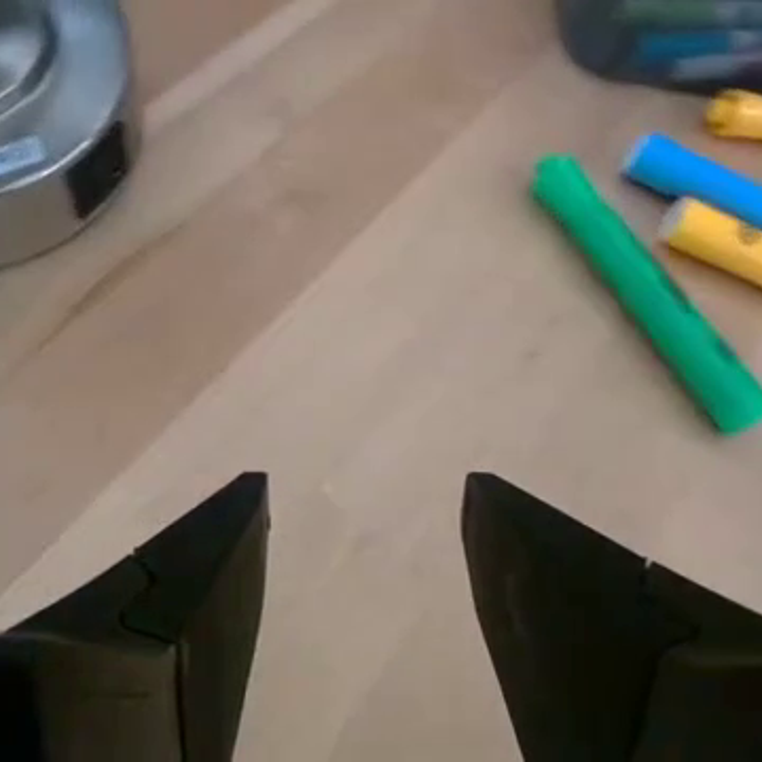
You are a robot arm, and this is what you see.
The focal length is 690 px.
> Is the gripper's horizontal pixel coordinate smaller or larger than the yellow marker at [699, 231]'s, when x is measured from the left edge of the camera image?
smaller
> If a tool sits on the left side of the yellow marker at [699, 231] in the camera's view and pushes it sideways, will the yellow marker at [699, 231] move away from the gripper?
yes
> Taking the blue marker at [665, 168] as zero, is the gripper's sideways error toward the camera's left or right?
left
